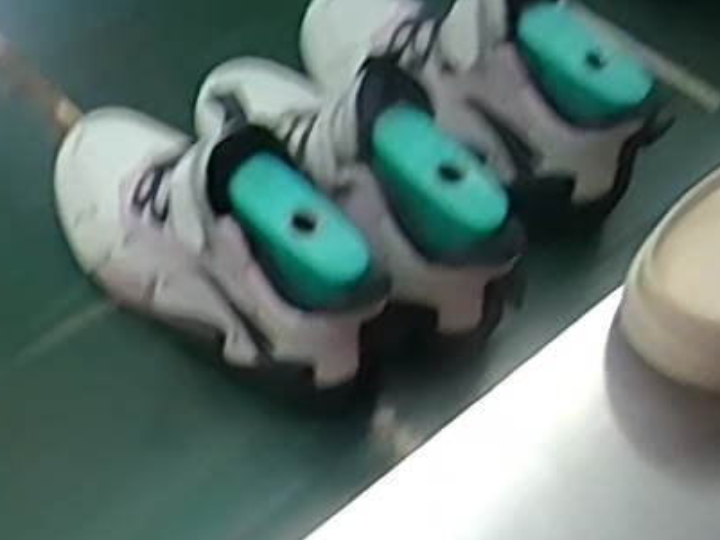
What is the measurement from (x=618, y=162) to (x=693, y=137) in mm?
157

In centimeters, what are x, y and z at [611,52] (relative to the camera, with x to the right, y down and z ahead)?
(12.1, -10.6, 54.3)

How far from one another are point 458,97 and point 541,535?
0.788 ft

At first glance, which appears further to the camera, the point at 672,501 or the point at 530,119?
the point at 530,119

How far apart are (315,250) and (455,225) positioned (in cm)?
6.9

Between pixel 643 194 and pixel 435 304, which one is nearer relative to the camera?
pixel 435 304

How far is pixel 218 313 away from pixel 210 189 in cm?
7.1

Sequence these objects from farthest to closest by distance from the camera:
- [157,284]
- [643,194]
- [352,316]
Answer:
[643,194], [157,284], [352,316]

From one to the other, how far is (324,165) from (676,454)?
23.7 centimetres

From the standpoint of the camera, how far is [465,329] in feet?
1.768

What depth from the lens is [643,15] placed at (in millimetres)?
768

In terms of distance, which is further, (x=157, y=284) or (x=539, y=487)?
(x=157, y=284)

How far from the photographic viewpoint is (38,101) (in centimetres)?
66.0

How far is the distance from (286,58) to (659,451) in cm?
32.3

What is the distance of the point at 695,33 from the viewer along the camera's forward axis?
0.757m

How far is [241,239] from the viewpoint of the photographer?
48.6 centimetres

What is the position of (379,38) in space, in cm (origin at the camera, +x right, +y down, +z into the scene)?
(1.1, -13.6, 63.9)

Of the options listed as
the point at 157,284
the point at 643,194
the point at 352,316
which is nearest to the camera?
the point at 352,316

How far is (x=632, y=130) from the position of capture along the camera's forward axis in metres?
0.552

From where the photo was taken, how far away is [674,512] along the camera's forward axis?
0.502 metres

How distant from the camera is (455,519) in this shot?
49.0cm

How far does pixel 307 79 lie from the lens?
0.654m

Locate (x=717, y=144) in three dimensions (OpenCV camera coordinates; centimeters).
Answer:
(22.1, -7.8, 70.1)
